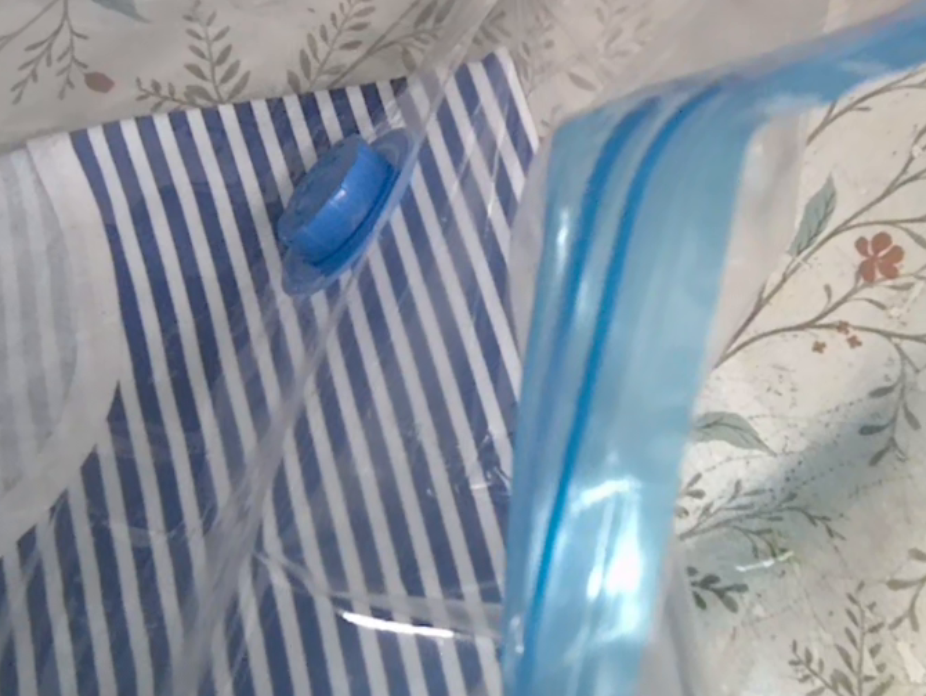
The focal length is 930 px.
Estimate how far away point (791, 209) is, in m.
0.293
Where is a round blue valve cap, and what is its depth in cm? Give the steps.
Location: (346, 188)
Opposite edges: (302, 262), (371, 144)
Span in pixels = √((371 - 302)² + (262 - 144)²) = 137 px
Actual span ≈ 3.9 cm
Distance = focal length · actual span / span in pixels = 930 · 3.9 / 137 = 26.5 cm
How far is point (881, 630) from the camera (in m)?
0.254
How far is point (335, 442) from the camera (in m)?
0.263
